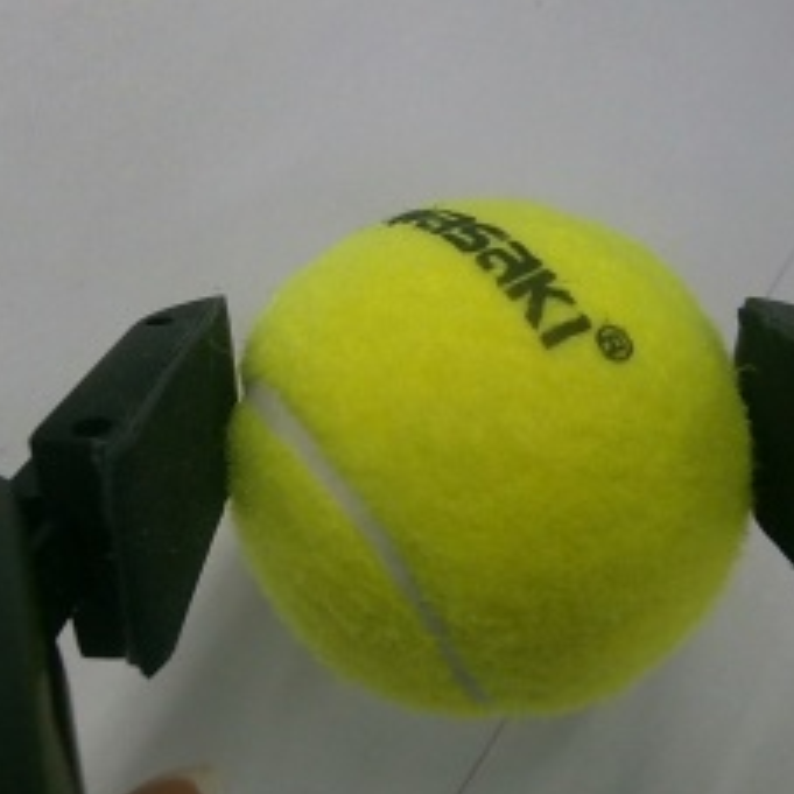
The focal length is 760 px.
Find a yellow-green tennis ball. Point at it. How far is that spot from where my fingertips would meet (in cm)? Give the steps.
Where the fingertips would meet: pixel (467, 383), depth ~ 10.8 cm
Yellow-green tennis ball: pixel (487, 435), depth ~ 6.6 cm
Forward = object depth - fingertip depth = 6.6 - 10.8 = -4.2 cm
Right of the fingertips ~ 0.0 cm
Down from the fingertips ~ 0.6 cm
Distance = sqrt(forward**2 + right**2 + down**2) = sqrt((-4.2)**2 + 0.0**2 + 0.6**2) = 4.2 cm
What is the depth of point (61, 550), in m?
0.075
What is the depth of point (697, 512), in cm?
7.5
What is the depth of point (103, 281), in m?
0.144
